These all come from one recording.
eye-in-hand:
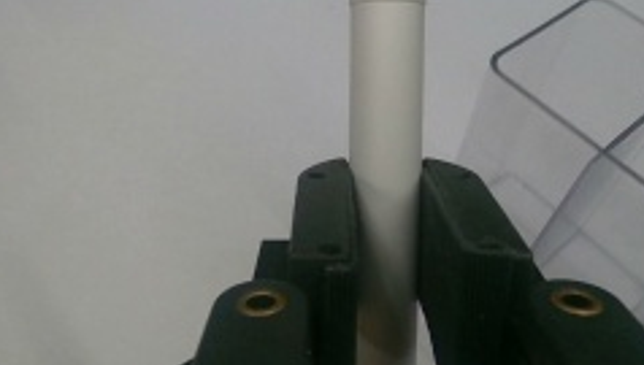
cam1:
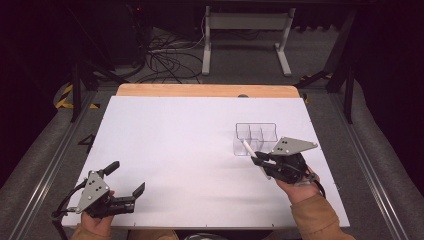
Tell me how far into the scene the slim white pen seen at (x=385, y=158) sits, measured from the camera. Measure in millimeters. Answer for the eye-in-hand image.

83 mm.

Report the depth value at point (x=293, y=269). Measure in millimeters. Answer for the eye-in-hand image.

70 mm.

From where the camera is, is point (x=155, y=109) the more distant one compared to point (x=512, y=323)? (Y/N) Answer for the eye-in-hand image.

Y.

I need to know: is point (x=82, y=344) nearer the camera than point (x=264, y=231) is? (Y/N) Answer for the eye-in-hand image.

Y.

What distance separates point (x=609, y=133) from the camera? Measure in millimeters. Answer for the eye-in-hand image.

219 mm.

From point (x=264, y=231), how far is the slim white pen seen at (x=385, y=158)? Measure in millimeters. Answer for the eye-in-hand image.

178 mm.

